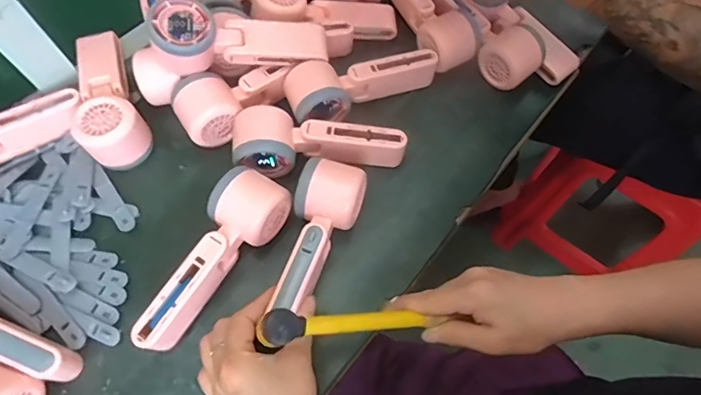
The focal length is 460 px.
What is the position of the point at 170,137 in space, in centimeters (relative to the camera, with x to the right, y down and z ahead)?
(-18.8, -6.4, 50.0)

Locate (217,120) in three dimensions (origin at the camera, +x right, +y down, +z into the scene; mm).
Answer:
(-129, -76, 461)

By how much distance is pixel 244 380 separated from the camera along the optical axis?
1.110 feet

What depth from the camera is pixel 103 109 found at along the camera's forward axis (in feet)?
1.476

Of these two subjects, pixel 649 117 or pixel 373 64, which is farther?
pixel 649 117

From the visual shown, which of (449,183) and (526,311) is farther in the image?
(449,183)

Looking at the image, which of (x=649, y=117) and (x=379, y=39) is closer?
(x=379, y=39)

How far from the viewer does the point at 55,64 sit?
1.555 ft

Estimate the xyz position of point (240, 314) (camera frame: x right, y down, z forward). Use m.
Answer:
(-0.086, 0.093, 0.376)

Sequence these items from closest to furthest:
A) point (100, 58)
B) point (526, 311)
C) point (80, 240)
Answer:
point (526, 311)
point (80, 240)
point (100, 58)

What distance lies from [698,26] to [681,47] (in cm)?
2.1

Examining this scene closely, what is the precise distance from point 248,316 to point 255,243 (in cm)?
7.2

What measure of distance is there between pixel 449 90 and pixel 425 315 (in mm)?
284

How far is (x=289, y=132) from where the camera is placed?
1.505 feet

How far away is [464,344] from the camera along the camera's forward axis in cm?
35.4

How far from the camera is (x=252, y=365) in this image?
34.6 cm

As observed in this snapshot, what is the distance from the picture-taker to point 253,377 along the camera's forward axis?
34.1 centimetres

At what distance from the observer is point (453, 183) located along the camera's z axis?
1.530 feet

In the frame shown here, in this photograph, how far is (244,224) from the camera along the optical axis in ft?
1.373

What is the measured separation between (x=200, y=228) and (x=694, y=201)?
762mm

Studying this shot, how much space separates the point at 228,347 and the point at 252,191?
137 millimetres

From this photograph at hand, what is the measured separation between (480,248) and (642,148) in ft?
1.960

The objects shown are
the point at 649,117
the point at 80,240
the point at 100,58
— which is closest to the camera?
the point at 80,240
